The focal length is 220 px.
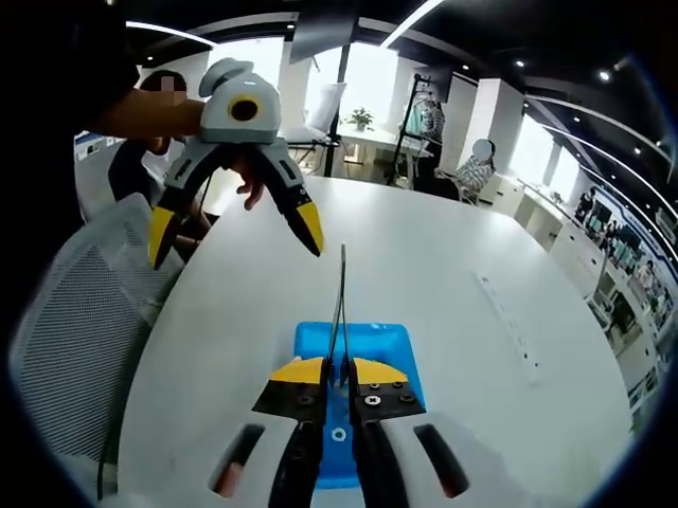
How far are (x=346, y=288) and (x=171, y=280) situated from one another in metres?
0.298

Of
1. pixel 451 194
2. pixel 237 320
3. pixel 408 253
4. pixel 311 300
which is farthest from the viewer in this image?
pixel 451 194

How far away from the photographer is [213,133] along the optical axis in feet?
0.512

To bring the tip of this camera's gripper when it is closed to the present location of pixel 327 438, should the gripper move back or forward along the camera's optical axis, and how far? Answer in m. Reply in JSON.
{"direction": "forward", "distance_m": 0.043}

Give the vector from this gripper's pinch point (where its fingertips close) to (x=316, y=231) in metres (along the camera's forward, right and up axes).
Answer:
(0.074, -0.026, 0.086)

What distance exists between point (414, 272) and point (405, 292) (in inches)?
2.54

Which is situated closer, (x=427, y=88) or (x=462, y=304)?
(x=462, y=304)

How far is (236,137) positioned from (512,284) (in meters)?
0.605

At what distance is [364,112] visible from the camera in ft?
8.781

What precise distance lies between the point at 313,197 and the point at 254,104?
1.507ft

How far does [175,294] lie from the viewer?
0.272 m

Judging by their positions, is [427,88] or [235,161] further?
[427,88]

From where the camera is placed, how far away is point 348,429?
18.0 centimetres

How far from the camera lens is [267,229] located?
1.464 feet

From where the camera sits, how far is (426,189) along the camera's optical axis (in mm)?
2207

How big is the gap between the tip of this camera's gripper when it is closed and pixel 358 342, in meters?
0.127

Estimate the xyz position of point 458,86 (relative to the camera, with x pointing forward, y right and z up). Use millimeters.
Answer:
(2855, 2219, 3271)

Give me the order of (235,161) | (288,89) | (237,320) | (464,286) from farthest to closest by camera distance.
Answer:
(288,89), (464,286), (237,320), (235,161)

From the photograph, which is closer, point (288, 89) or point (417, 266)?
point (417, 266)

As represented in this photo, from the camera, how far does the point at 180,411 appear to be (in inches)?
5.96

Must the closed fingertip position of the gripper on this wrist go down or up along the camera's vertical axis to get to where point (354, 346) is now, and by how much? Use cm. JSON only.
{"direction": "down", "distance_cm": 4.2}

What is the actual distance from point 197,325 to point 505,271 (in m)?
0.665

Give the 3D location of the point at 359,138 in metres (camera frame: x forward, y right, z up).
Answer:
(2.032, 0.188, 1.222)

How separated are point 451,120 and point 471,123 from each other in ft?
1.504

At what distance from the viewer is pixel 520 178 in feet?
11.031

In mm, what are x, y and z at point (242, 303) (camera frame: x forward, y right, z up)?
(290, -140, -63)

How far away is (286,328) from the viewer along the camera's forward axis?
274 mm
